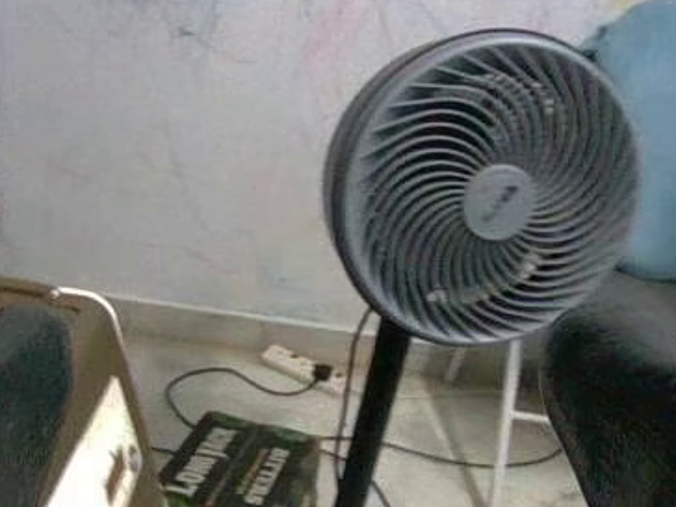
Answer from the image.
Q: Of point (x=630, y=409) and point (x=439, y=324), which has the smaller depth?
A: point (x=630, y=409)
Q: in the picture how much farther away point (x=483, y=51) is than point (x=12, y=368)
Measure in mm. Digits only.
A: 529
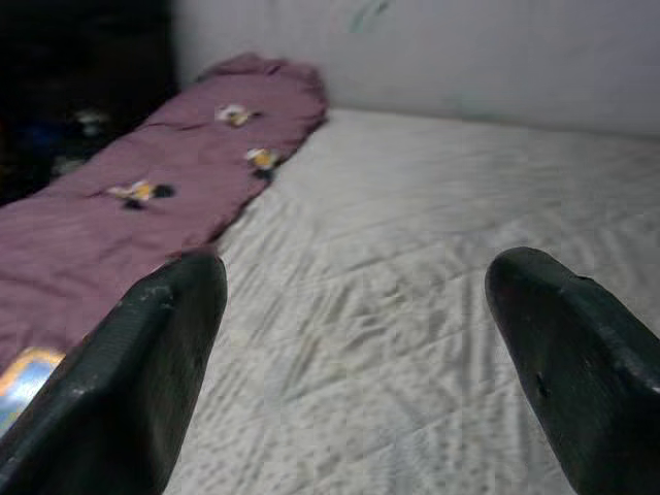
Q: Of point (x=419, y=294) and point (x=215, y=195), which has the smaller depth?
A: point (x=419, y=294)
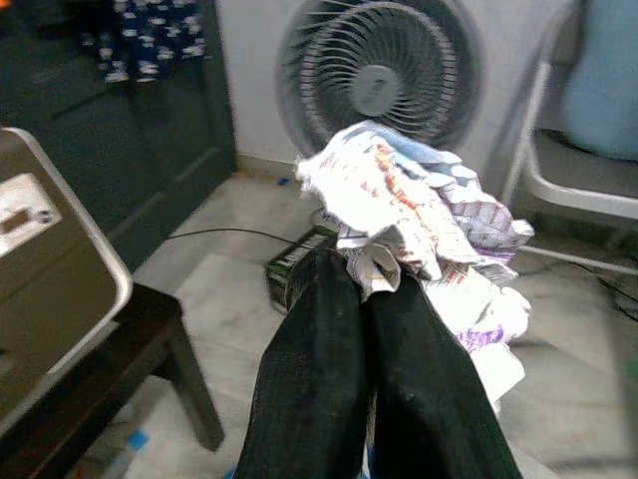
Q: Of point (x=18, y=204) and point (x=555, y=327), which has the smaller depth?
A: point (x=18, y=204)
